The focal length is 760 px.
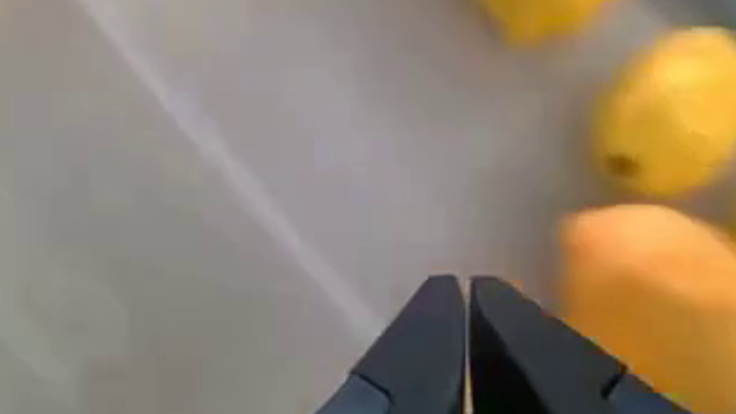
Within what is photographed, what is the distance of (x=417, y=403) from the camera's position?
0.069m

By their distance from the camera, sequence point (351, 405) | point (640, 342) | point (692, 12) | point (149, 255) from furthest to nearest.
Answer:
point (692, 12) > point (149, 255) > point (640, 342) > point (351, 405)

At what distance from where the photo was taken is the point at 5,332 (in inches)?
9.14

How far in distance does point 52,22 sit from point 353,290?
13.0 centimetres

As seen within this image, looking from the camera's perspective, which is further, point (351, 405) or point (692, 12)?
point (692, 12)

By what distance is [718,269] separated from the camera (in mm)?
219

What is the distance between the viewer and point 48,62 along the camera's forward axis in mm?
246

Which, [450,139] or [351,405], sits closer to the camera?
[351,405]

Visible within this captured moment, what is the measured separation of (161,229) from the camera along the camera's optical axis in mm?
246

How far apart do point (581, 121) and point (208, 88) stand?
0.134 m

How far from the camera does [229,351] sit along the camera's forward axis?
0.244 metres

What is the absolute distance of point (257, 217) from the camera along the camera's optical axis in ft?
0.827

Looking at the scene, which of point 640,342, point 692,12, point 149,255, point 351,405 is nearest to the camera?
point 351,405

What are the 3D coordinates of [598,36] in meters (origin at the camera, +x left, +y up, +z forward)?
(-0.087, 0.065, 0.283)

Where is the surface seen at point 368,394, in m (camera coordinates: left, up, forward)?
(0.000, -0.017, 0.070)

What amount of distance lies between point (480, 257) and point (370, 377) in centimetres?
19.1

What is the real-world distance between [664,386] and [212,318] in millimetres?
138

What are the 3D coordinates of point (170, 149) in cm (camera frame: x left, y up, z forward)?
(6.3, 1.9, 24.9)

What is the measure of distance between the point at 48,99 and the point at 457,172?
0.136 meters

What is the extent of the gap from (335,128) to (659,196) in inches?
4.75

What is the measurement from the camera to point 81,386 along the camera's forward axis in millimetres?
234

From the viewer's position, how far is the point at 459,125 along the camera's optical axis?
0.268m

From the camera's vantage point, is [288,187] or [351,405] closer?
[351,405]
